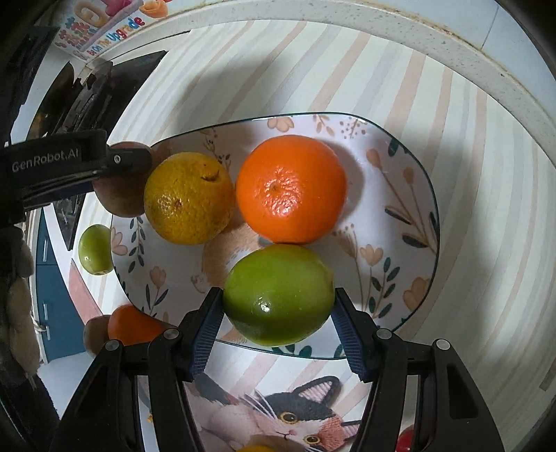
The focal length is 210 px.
> Could you estimate how far the green lime-like fruit near column 278, row 292 is from the camera? (in mm)
As far as I can tell, the green lime-like fruit near column 278, row 292 is 88 millimeters from the camera.
> Distance of the orange near column 292, row 188 from the lens? (in mm)
The orange near column 292, row 188 has a depth from the camera of 97 millimeters.
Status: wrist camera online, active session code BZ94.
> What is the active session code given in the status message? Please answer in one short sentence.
The active session code is BZ94.
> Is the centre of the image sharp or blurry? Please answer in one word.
Sharp
> How far is the yellow citrus near column 188, row 198 from where the picture was taken? (in mm)
From where the picture was taken, the yellow citrus near column 188, row 198 is about 108 millimeters away.
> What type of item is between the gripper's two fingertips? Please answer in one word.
Fruit
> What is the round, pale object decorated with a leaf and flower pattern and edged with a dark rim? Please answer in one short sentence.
It is a plate.
> Is pixel column 201, row 309 located more distant from the camera compared to the small green fruit near column 94, row 254? (Y/N)
N.
